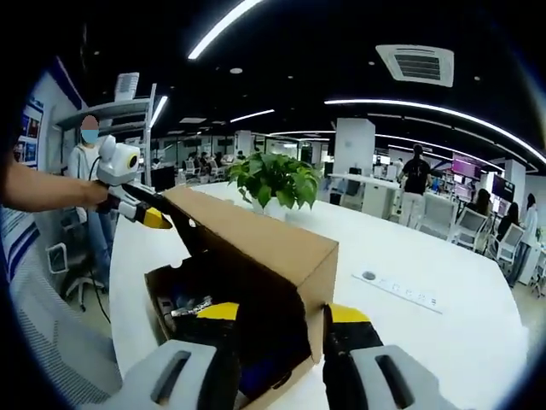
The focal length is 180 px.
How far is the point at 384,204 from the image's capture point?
108.33 inches

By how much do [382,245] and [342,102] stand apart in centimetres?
407.9

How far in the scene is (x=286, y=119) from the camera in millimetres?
5308

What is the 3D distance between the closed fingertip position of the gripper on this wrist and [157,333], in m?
0.305

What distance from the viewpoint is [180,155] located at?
537.5cm

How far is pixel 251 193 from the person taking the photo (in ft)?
2.194

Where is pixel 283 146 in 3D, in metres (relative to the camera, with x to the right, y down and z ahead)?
(0.078, -2.376, 5.537)

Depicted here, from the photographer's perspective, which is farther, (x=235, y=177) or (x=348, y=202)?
(x=348, y=202)

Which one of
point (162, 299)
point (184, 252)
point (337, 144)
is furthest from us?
point (337, 144)

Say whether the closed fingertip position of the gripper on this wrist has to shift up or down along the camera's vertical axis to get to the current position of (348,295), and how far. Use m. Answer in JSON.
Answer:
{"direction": "down", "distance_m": 0.122}

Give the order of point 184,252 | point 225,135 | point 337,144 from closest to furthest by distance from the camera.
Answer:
point 184,252 → point 337,144 → point 225,135

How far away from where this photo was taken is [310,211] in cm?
97.4

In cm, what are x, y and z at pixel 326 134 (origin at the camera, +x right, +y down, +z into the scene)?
(147.1, -277.5, 530.2)

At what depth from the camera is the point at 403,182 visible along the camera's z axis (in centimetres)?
231.6

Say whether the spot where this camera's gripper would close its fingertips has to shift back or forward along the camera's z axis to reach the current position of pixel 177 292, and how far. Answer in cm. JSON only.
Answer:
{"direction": "forward", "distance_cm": 16.5}

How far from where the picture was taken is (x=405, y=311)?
0.301m

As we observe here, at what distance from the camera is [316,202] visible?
1198 mm

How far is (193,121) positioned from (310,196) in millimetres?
6059

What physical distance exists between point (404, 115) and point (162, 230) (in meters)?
5.784

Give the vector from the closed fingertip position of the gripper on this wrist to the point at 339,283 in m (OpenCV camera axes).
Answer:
(0.134, 0.105, 0.291)

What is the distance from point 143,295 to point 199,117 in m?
6.098

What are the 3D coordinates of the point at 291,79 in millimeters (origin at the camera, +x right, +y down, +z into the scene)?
(198, -2769, 2759)

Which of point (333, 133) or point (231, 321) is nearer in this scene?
point (231, 321)

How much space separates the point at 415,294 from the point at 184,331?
51.0cm

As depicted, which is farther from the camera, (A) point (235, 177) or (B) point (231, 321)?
(A) point (235, 177)

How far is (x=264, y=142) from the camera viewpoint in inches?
221.30
